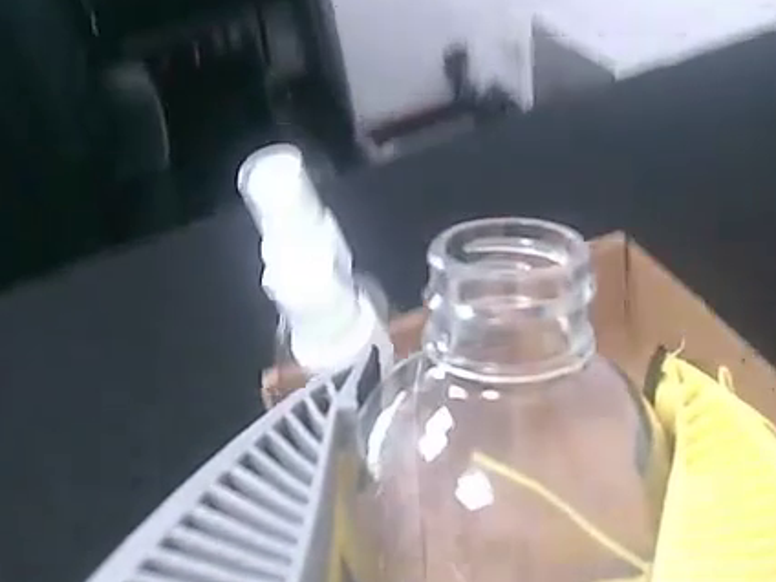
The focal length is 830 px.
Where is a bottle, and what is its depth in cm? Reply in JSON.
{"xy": [504, 511], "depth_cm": 10.2}
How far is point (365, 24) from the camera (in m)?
1.654
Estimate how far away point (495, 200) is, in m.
0.510
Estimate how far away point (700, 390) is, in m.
0.116
